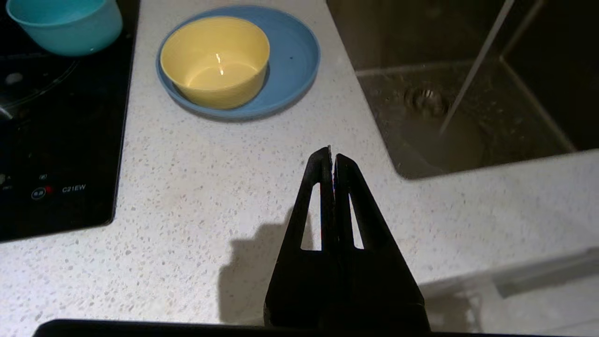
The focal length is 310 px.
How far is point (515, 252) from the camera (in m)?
0.277
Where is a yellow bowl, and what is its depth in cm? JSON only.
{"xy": [215, 52], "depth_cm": 37.4}
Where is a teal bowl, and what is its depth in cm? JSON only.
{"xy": [73, 27], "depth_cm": 33.9}
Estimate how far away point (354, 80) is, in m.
0.375
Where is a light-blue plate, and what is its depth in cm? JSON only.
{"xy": [294, 60], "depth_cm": 38.3}
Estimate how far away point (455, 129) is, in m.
0.617
